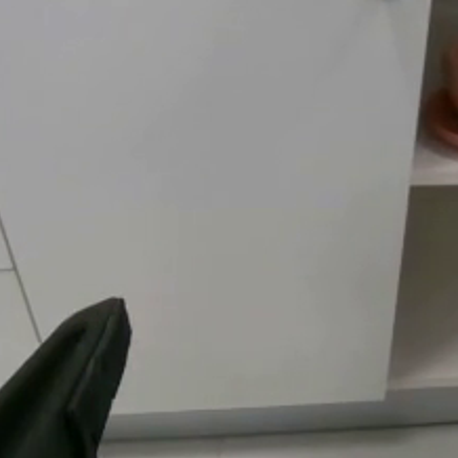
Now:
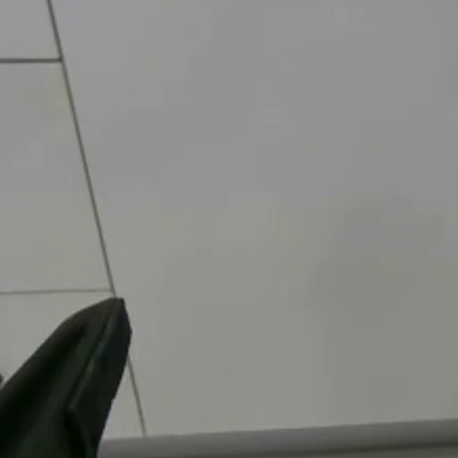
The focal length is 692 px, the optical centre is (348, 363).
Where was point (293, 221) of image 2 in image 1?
[186, 203]
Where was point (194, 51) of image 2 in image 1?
[69, 33]
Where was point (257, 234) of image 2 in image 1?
[152, 215]
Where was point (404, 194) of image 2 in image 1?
[295, 176]
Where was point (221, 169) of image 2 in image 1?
[109, 150]
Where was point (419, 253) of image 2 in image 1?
[316, 235]
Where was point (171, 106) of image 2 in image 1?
[52, 87]
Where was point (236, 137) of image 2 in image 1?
[120, 118]
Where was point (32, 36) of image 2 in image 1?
out of view
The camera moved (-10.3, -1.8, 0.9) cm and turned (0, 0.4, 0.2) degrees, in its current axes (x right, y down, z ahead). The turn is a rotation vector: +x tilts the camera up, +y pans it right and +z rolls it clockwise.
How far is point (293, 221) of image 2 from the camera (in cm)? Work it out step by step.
Same point in image 1: (186, 203)
Lens distortion: small
Corrected for the turn = (186, 203) rotated by (0, -0.4, -0.2) degrees = (180, 203)
Shift in x = 180 − 293 = -113 px
Pixels from centre = 180 − 348 = -168 px
Depth = (focal length × move right − pixels from centre × move ahead) / shift = (692 × (-10.3) − (-168) × 0.9) / (-113) = (-7127.6 − (-151.2)) / (-113) = -6976.4 / (-113) = 61.7 cm
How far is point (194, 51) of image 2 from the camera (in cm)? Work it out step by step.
Same point in image 1: (69, 33)
Lens distortion: too large to triangulate
Estimated depth ≈ 51.9 cm
